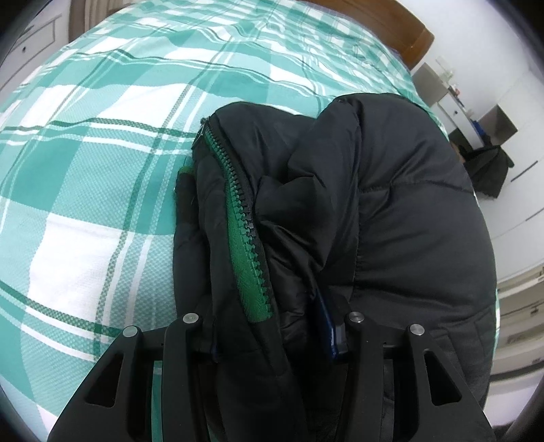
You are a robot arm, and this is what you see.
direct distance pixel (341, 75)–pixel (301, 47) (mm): 145
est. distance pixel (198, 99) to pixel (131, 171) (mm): 111
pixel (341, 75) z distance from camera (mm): 437
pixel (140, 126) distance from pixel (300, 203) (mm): 163
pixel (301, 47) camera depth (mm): 432
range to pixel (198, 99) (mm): 186
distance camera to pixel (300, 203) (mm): 101
